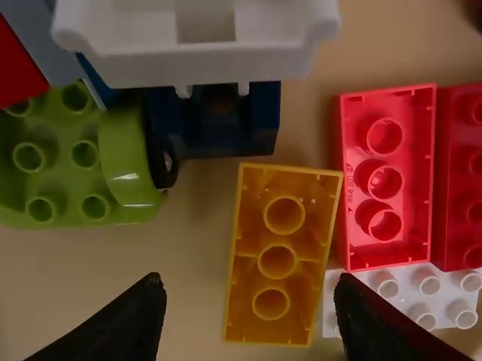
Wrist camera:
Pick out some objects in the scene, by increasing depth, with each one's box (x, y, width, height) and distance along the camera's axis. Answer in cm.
white toy brick: [52, 0, 288, 88]; 4.9 cm
red toy brick: [0, 14, 49, 95]; 6.0 cm
green toy brick: [0, 82, 165, 147]; 8.7 cm
yellow toy brick: [223, 163, 120, 183]; 9.6 cm
red toy brick: [431, 84, 51, 188]; 10.1 cm
red toy brick: [335, 84, 101, 187]; 10.5 cm
white toy brick: [319, 262, 163, 76]; 11.7 cm

